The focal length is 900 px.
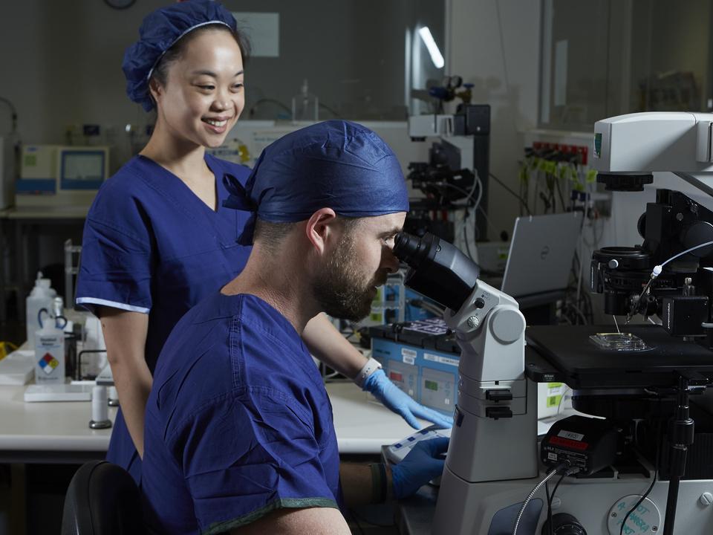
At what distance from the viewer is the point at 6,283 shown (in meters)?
6.50

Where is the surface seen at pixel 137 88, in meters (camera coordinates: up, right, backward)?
(0.36, -0.44, -1.79)

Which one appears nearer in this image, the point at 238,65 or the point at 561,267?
the point at 238,65

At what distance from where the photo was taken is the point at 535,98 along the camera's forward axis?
15.3ft

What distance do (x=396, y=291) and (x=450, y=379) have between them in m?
0.65

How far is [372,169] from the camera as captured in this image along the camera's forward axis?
1.21 m

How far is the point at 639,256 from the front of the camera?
121 centimetres

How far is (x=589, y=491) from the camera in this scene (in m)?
1.23

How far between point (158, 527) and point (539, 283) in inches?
72.5

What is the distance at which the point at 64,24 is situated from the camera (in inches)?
264

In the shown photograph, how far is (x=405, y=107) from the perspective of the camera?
5788mm

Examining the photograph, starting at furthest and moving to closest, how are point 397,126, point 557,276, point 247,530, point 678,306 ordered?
1. point 397,126
2. point 557,276
3. point 678,306
4. point 247,530

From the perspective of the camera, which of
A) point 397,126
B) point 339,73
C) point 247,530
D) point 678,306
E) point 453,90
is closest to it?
point 247,530

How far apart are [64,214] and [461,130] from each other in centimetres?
337

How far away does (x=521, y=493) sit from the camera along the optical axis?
123 centimetres

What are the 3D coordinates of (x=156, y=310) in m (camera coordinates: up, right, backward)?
(-0.08, -0.38, -1.68)

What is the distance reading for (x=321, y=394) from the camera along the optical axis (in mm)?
1181

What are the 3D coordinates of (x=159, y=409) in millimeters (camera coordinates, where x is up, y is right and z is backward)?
(-178, -249, -1125)

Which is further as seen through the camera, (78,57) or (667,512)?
(78,57)

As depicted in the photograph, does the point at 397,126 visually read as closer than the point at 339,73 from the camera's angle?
Yes

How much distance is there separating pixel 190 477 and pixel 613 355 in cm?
61

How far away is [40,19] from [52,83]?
48 centimetres

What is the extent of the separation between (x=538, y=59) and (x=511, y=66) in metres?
0.14
